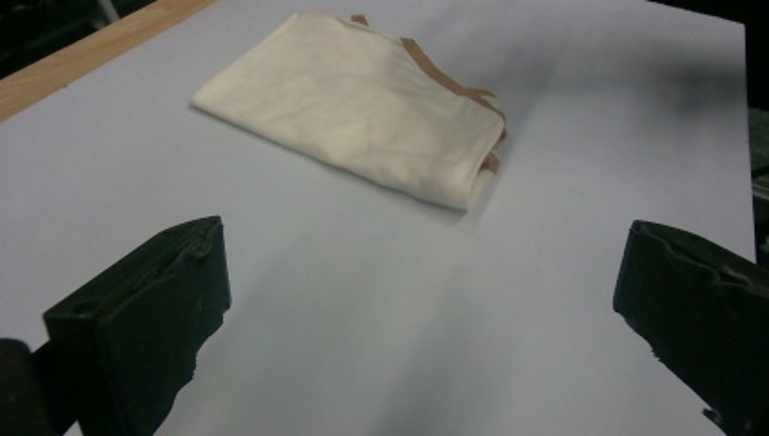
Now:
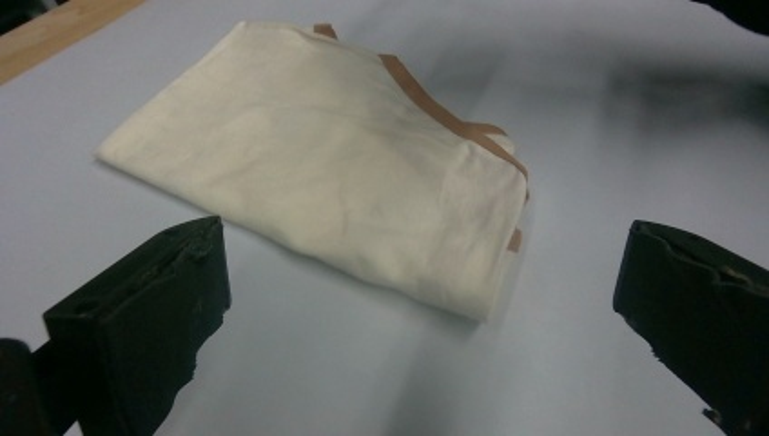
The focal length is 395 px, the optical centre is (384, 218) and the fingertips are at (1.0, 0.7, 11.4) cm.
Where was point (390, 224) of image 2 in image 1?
[402, 148]
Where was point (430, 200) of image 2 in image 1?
[432, 134]
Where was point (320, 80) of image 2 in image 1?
[354, 56]
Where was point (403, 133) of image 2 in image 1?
[415, 92]
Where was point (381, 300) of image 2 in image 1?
[393, 199]
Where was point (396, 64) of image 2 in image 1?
[413, 45]
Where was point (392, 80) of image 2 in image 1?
[409, 57]
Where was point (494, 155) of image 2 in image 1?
[482, 106]
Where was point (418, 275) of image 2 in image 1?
[419, 176]
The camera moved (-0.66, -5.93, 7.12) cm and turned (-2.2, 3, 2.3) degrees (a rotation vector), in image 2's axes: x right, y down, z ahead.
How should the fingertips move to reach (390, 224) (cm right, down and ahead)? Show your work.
Same point in image 1: (402, 148)
Lens distortion: small
With the camera's turn undone = (402, 148) rotated by (2.2, -3, -2.3) degrees = (378, 132)
Parallax in y = 132 - 224 = -92 px
Pixels from centre = 132 - 218 = -86 px
Depth = (focal length · move down - pixels from centre · move ahead) / parallax = (395 · (-5.93) - (-86) · 7.12) / (-92) = (-2342.35 - (-612.32)) / (-92) = -1730.03 / (-92) = 18.8 cm
Right of the camera = (x - centre x) · depth / focal length = (390 - 384) · 18.8 / 395 = 0.3 cm
Down from the camera = (y - centre y) · depth / focal length = (224 - 218) · 18.8 / 395 = 0.3 cm
From the fingertips = (right, down, depth) - fingertips = (0.3, 0.3, 18.8) - (1.0, 0.7, 11.4) = (-0.7, -0.4, 7.4) cm
Would the fingertips close on that exact spot? no
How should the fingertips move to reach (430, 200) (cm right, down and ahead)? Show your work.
Same point in image 1: (432, 134)
Lens distortion: small
With the camera's turn undone = (432, 134) rotated by (2.2, -3, -2.3) degrees = (408, 117)
Parallax in y = 117 - 200 = -83 px
Pixels from centre = 117 - 218 = -101 px
Depth = (focal length · move down - pixels from centre · move ahead) / parallax = (395 · (-5.93) - (-101) · 7.12) / (-83) = (-2342.35 - (-719.12)) / (-83) = -1623.23 / (-83) = 19.6 cm
Right of the camera = (x - centre x) · depth / focal length = (430 - 384) · 19.6 / 395 = 2.3 cm
Down from the camera = (y - centre y) · depth / focal length = (200 - 218) · 19.6 / 395 = -0.9 cm
From the fingertips = (right, down, depth) - fingertips = (2.3, -0.9, 19.6) - (1.0, 0.7, 11.4) = (1.3, -1.6, 8.2) cm
Would the fingertips close on that exact spot? no
